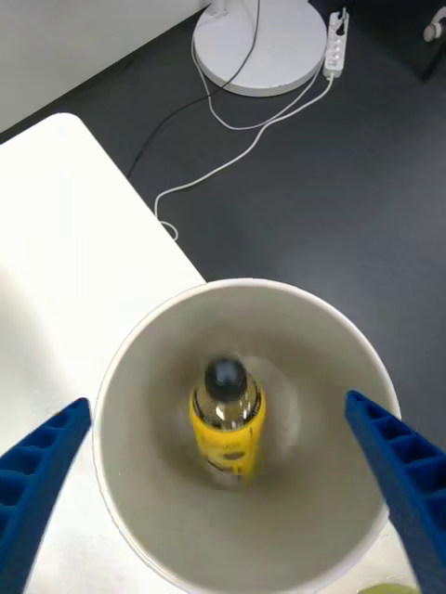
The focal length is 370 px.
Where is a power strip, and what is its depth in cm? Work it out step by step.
Position in the image: (338, 28)
Edges: (327, 42), (346, 44)
Size in pixels = sqrt((346 - 327)**2 + (44 - 42)**2) = 19 px
Physical size ~ 7.9 cm
Distance = focal length * physical size / size in pixels = 370 * 7.9 / 19 = 153.8 cm
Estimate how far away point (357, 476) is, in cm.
26.7
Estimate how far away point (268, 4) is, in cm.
160.7
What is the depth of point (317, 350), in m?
0.320
